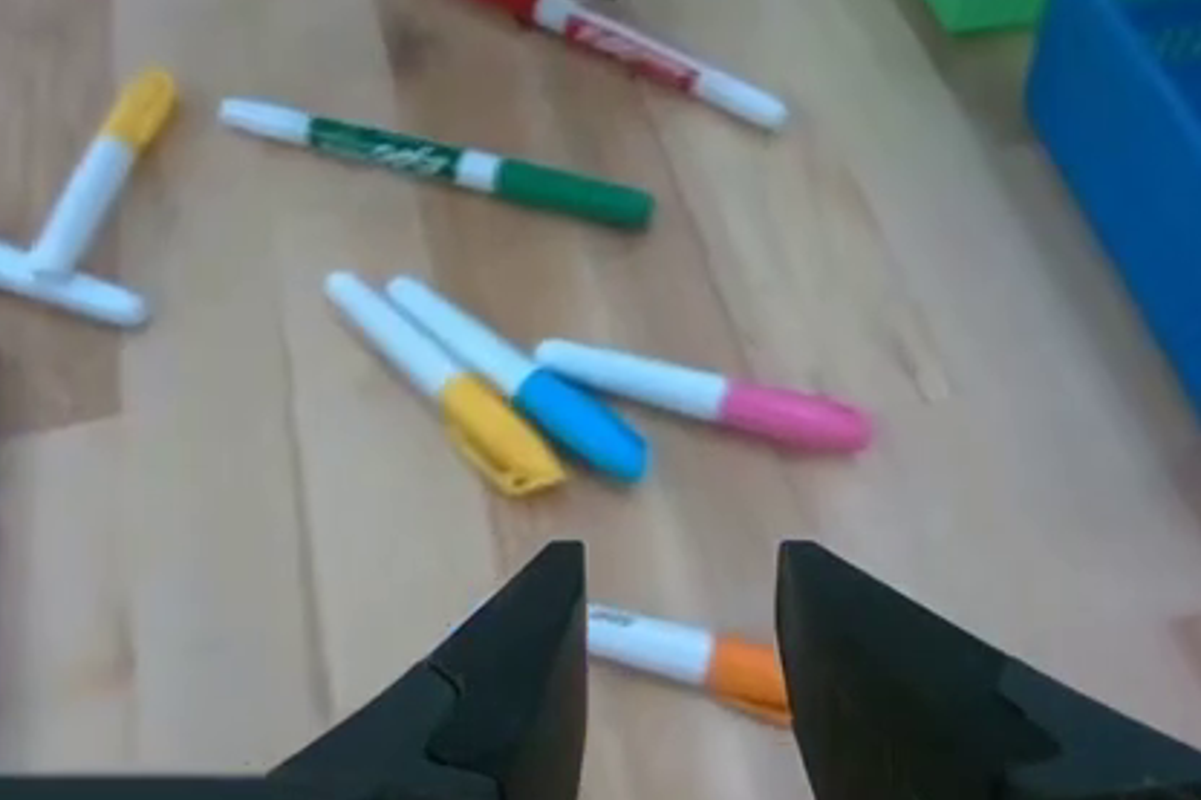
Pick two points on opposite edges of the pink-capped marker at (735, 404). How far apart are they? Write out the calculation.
Actual size ≈ 8.7 cm
Edge pixels: (539, 361), (871, 435)
Size in the image = sqrt((871 - 539)^2 + (435 - 361)^2) = 340 px
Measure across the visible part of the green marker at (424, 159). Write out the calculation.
Actual size ≈ 13.6 cm
Edge pixels: (219, 110), (649, 213)
Size in the image = sqrt((649 - 219)^2 + (213 - 110)^2) = 442 px
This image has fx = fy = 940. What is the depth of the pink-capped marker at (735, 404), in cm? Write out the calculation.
Distance from the camera = focal length * actual size / size in the image = 940 * 8.7 / 340 = 24.1 cm
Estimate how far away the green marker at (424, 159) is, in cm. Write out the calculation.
Distance from the camera = focal length * actual size / size in the image = 940 * 13.6 / 442 = 28.9 cm
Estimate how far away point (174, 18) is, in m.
0.313
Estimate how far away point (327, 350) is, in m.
0.256
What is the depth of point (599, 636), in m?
0.212
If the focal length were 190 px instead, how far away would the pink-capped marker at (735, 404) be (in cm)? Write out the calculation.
Distance from the camera = focal length * actual size / size in the image = 190 * 8.7 / 340 = 4.9 cm
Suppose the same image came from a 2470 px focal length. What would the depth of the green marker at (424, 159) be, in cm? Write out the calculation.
Distance from the camera = focal length * actual size / size in the image = 2470 * 13.6 / 442 = 76.0 cm
